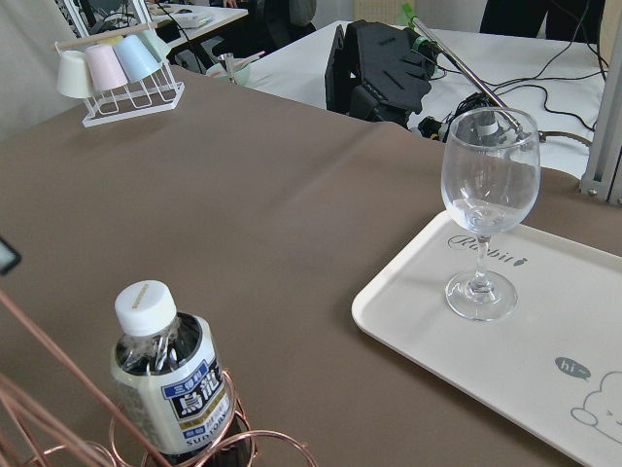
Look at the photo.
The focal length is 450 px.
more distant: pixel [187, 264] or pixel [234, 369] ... pixel [187, 264]
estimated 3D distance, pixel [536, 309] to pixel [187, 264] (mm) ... 423
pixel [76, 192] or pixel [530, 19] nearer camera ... pixel [76, 192]
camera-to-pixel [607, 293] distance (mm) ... 441
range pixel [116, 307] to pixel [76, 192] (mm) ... 666
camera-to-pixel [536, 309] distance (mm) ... 443
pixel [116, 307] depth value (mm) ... 249
